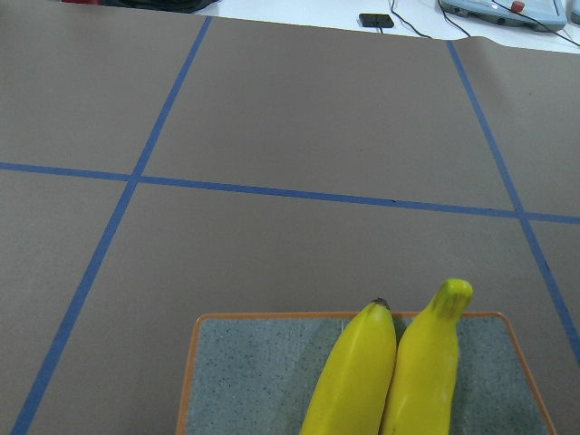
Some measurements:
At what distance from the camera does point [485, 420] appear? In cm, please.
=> Around 25.6 centimetres.
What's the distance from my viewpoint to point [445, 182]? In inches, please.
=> Around 18.4 inches.
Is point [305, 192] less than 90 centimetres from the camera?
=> Yes.
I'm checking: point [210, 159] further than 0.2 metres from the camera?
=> Yes.
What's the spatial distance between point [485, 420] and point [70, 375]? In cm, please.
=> Around 28.2 centimetres.
